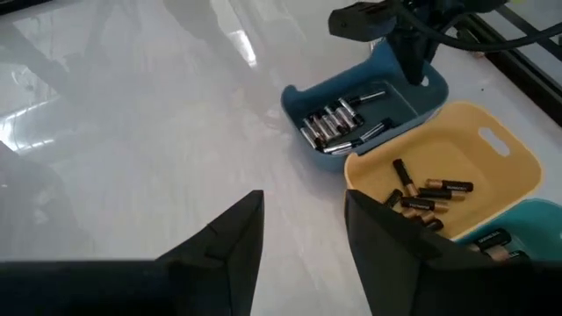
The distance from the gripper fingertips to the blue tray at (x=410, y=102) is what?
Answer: 278 millimetres.
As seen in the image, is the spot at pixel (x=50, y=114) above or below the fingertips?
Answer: Above.
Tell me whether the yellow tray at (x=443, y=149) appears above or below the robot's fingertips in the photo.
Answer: Above.
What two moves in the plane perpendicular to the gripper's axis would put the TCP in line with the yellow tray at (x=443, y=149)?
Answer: 170 millimetres to the right / 48 millimetres down.
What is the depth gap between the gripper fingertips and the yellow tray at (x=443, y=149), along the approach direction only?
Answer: 201 millimetres.
